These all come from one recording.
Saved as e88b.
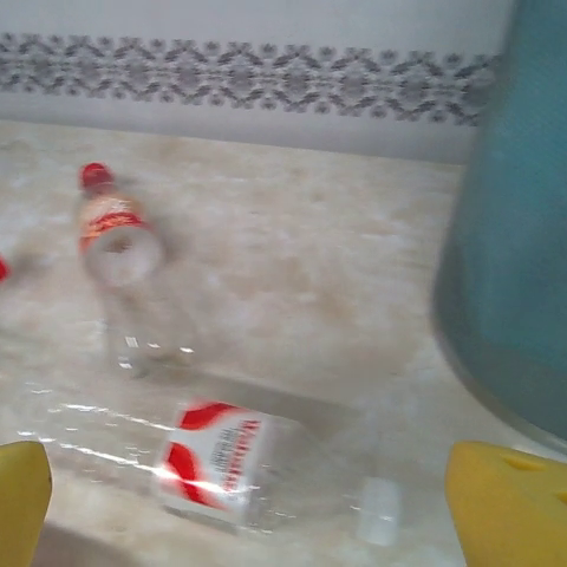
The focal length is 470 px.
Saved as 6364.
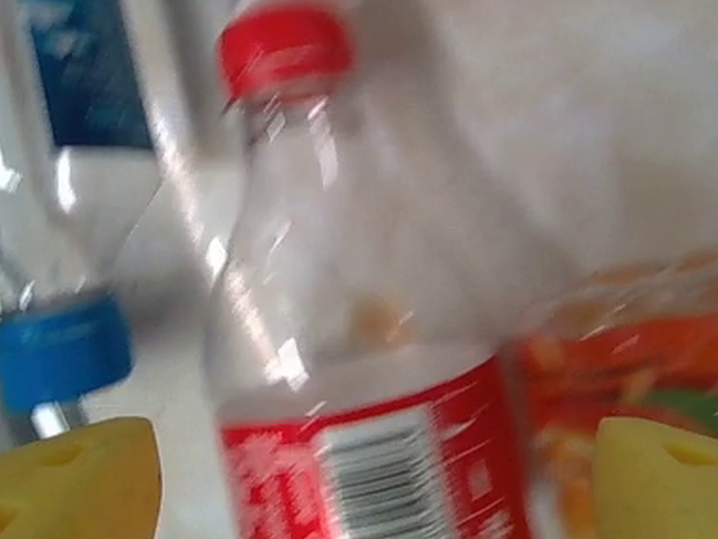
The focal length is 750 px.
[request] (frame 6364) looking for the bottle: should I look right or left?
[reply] Left.
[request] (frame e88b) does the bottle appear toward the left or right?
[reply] Left.
